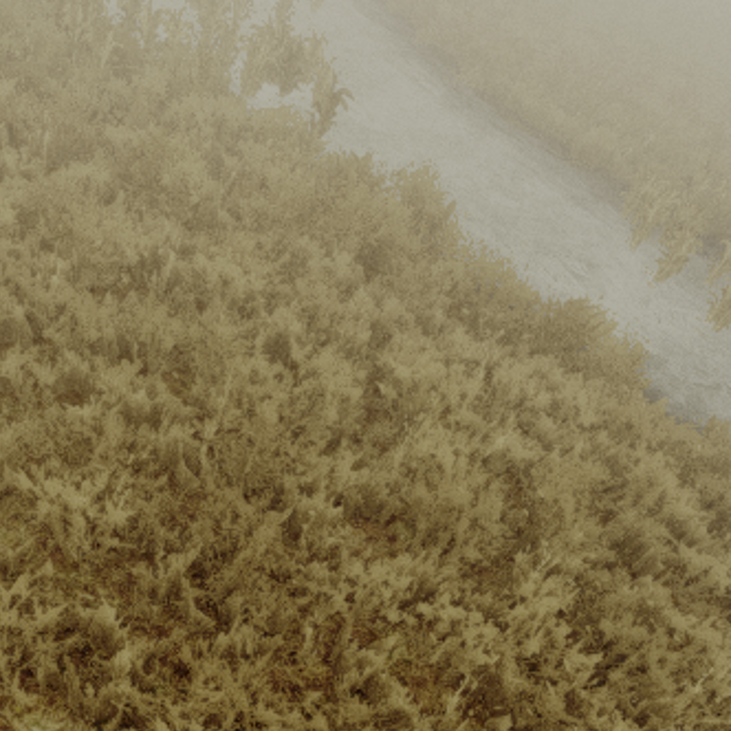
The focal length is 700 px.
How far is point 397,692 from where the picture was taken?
11.8 feet

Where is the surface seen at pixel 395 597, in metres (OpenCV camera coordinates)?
(0.17, 1.40, 4.09)

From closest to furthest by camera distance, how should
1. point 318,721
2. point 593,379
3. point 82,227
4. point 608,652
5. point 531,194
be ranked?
point 318,721
point 608,652
point 82,227
point 593,379
point 531,194

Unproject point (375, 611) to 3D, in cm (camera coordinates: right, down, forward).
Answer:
(6, 153, 420)

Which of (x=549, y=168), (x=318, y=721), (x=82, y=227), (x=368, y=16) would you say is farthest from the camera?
(x=368, y=16)

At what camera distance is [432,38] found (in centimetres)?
1618

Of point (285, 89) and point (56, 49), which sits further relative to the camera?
point (285, 89)

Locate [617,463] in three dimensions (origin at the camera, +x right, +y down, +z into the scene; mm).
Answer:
(1975, 842, 5945)

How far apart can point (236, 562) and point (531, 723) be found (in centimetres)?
188

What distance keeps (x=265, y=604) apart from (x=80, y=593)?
105 centimetres

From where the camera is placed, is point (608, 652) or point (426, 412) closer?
point (608, 652)

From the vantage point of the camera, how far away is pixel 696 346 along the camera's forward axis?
30.6 ft

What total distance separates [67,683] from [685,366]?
25.4ft

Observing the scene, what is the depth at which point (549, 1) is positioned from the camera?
23.2m

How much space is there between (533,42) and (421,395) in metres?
13.3

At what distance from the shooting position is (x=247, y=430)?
432 centimetres

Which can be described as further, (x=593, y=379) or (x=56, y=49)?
(x=56, y=49)

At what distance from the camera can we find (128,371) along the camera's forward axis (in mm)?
4515

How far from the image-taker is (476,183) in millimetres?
11080

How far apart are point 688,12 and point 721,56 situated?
277 inches

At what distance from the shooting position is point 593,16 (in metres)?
22.2

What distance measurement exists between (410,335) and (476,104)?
8.95 metres

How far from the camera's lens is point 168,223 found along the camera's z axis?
20.1 feet
